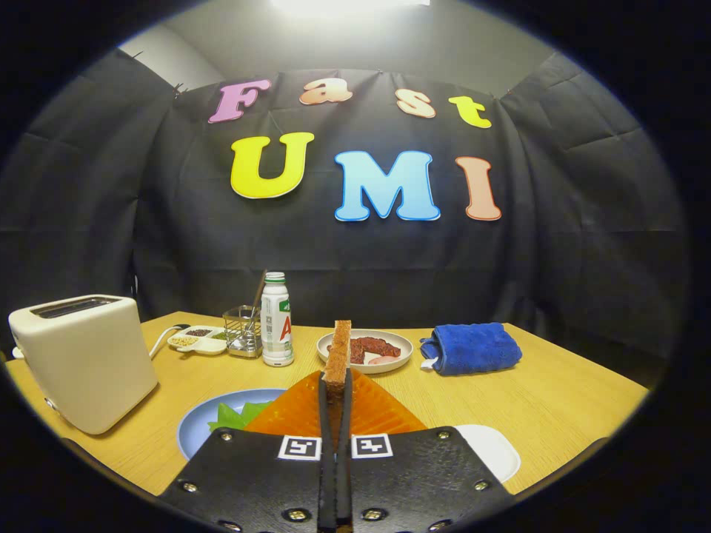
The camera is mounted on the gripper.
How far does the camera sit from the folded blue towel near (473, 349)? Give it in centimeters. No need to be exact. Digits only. 38
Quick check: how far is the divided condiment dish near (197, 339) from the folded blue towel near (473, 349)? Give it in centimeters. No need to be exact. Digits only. 58
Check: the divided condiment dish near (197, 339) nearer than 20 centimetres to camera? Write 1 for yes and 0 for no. 0
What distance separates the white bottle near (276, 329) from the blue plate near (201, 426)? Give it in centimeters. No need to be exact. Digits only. 26
